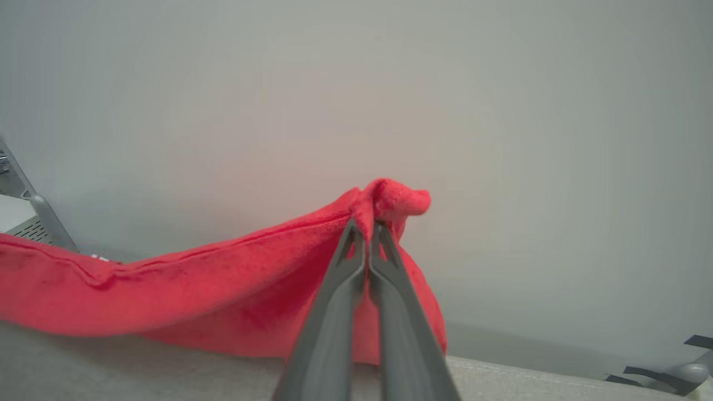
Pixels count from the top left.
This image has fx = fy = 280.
range to the spot at pixel (140, 372) = 0.186 m.
the spot at pixel (332, 50) camera range = 0.249 m.
est. distance the spot at pixel (505, 120) to the spot at pixel (78, 35) = 0.487 m.
the spot at pixel (140, 372) to the spot at pixel (540, 331) straight line = 0.443 m.
the spot at pixel (505, 120) range from camera = 0.244 m.
estimated 3D distance, the spot at pixel (301, 209) to the spot at pixel (332, 50) = 0.190 m.
the spot at pixel (78, 35) observed depth = 0.306 m.
